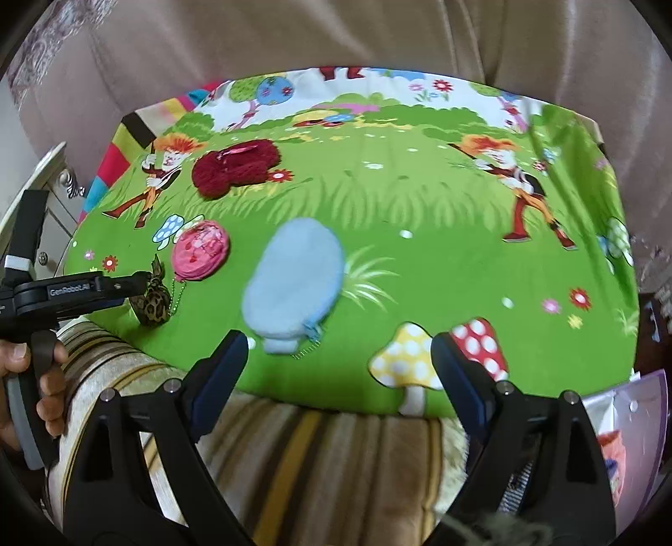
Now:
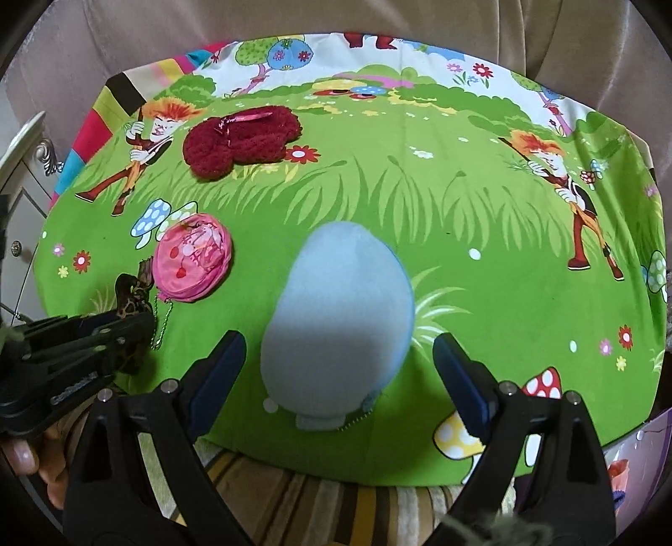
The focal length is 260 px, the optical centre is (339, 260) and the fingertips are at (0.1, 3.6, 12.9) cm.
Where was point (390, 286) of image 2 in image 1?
[327, 253]
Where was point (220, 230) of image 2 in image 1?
[220, 230]
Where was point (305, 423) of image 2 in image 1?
[270, 346]
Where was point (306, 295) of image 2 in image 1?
[271, 265]
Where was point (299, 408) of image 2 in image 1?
[265, 333]
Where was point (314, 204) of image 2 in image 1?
[287, 210]
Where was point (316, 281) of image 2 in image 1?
[278, 255]
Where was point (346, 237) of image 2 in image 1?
[302, 227]
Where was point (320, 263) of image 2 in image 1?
[282, 244]
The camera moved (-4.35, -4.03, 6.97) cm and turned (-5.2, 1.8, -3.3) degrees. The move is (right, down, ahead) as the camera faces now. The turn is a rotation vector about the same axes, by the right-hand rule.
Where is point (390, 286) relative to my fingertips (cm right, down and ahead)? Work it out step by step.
Match in image 1: (327, 253)
Lens distortion: small
With the camera's turn undone = (327, 253) rotated by (5.2, -1.8, 3.3) degrees = (320, 228)
Disparity in x = 320 - 390 = -70 px
Pixels from centre = 320 - 339 = -19 px
Depth = (focal length * move right - pixels from centre * move ahead) / disparity = (260 * (-4.35) - (-19) * 6.97) / (-70) = (-1131 - (-132.43)) / (-70) = -998.57 / (-70) = 14.3 cm
Right of the camera = (x - centre x) * depth / focal length = (390 - 339) * 14.3 / 260 = 2.8 cm
Down from the camera = (y - centre y) * depth / focal length = (286 - 260) * 14.3 / 260 = 1.4 cm
From the fingertips = (right, down, depth) - fingertips = (2.8, 1.4, 14.3) - (0.1, 3.6, 12.9) = (2.7, -2.2, 1.4) cm
Between the fingers? no
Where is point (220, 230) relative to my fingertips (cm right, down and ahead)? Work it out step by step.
Match in image 1: (220, 230)
Lens distortion: too large to triangulate
Depth: about 17.5 cm
Right of the camera: about -8.7 cm
Down from the camera: about -2.2 cm
From the fingertips = (right, down, depth) - fingertips = (-8.7, -2.2, 17.5) - (0.1, 3.6, 12.9) = (-8.8, -5.8, 4.6) cm
Between the fingers? no
